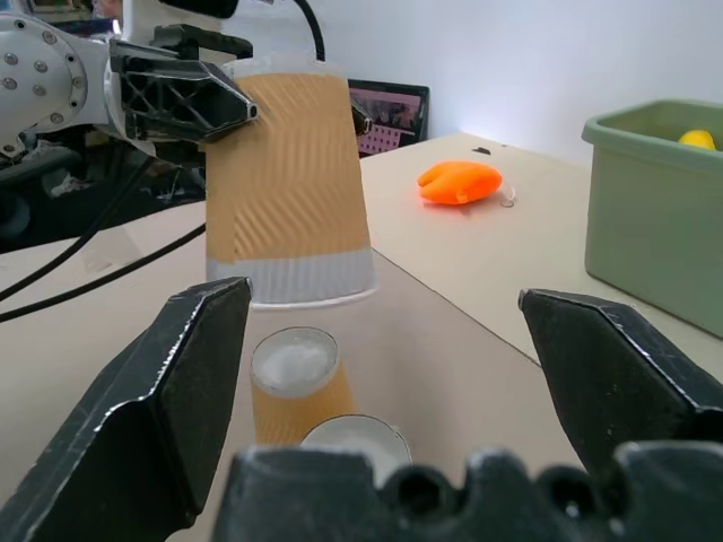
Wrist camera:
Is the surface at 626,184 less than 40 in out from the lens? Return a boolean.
true
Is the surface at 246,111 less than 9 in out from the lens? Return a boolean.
true
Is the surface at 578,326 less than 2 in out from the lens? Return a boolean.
false
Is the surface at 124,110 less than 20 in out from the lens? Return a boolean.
true
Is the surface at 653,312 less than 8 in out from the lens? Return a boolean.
false
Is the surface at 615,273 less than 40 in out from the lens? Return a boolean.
true
